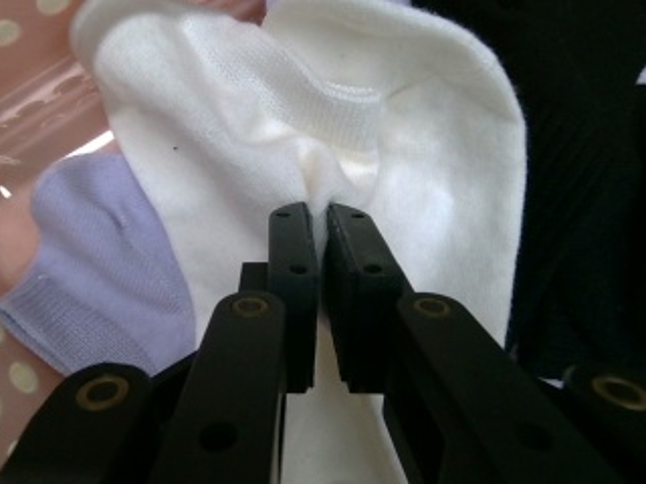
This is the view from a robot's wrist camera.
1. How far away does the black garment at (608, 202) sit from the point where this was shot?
124 millimetres.
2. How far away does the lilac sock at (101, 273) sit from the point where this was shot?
119 millimetres.
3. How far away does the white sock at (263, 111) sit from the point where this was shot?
102 millimetres.
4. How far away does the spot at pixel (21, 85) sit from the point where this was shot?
118 millimetres.
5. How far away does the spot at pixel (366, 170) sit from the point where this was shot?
113 millimetres.
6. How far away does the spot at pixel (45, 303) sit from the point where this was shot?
114 millimetres.
